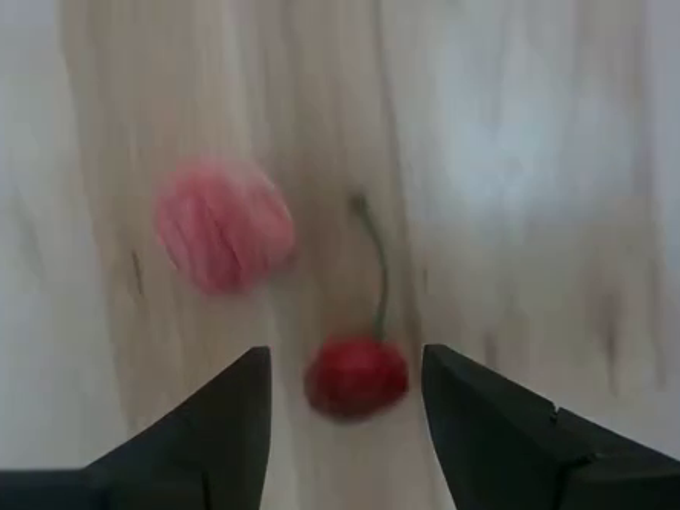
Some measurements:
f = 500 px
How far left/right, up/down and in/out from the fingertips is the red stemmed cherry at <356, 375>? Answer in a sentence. Along the gripper's own axes, the red stemmed cherry at <356, 375> is offset from the fingertips by 2 millimeters to the right, 4 millimeters down and 0 millimeters forward.
